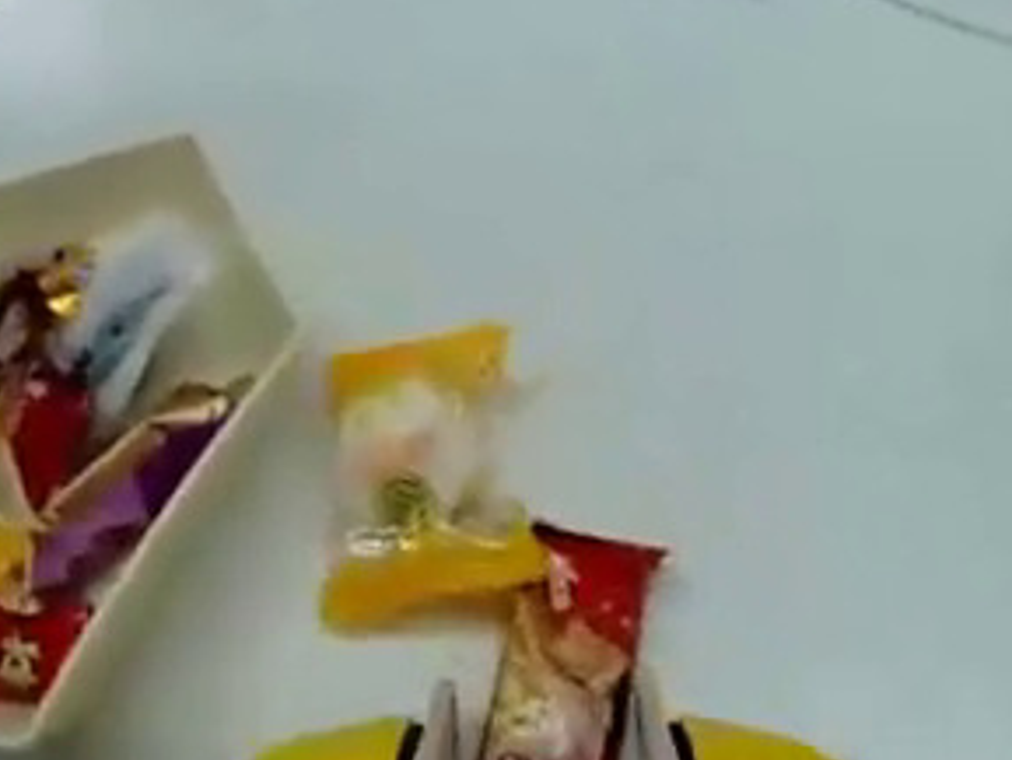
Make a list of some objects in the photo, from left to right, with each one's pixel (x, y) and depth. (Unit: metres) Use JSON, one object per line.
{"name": "red snack packet", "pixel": [47, 415], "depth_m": 0.157}
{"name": "purple candy packet", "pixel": [113, 502], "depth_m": 0.152}
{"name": "yellow candy packet", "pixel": [421, 523], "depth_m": 0.153}

